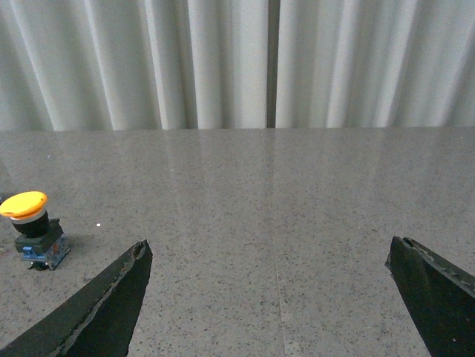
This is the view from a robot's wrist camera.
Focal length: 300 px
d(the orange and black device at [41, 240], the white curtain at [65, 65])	482 millimetres
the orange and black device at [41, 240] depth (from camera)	279 millimetres
